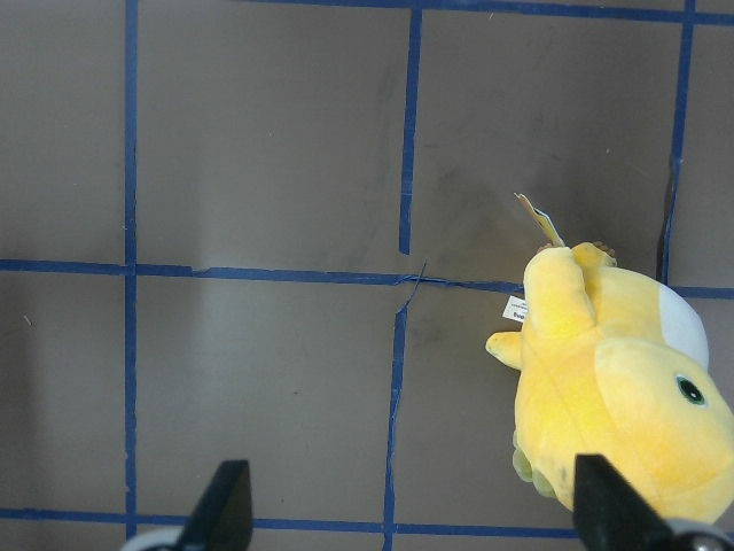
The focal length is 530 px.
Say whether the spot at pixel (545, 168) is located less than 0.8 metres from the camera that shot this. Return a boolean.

True

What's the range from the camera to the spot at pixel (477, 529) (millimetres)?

499

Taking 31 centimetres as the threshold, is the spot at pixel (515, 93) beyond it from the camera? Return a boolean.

True

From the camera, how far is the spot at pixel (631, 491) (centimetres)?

12.2

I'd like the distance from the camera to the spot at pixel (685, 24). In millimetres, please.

452

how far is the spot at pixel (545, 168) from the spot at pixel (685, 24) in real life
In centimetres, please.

16.8

